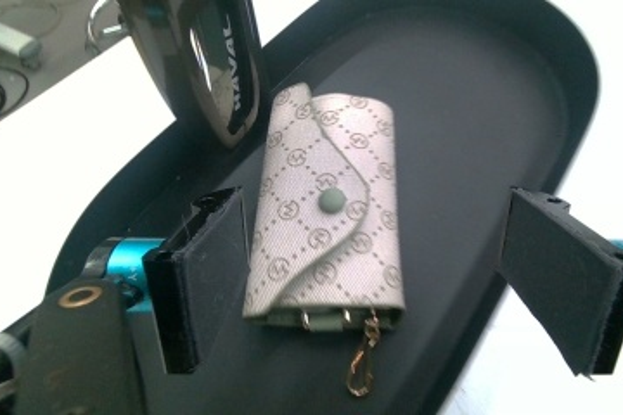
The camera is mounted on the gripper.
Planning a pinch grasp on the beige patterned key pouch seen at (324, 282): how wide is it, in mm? about 56 millimetres
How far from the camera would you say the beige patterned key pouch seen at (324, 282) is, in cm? about 13.4 centimetres
